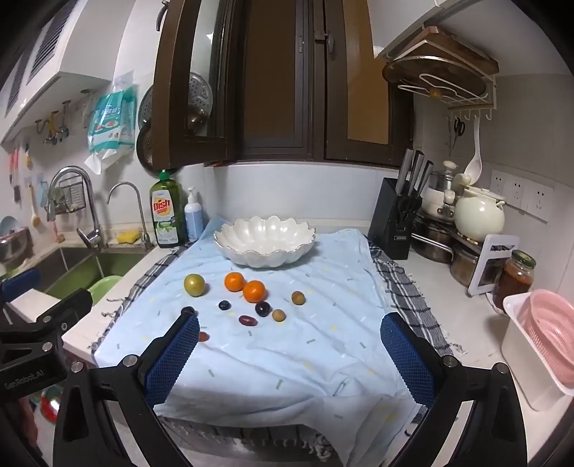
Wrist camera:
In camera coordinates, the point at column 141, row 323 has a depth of 337mm.
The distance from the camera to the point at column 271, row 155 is 803mm.
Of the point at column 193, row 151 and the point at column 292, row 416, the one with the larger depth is the point at column 193, row 151.
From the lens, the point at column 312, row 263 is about 585mm away.
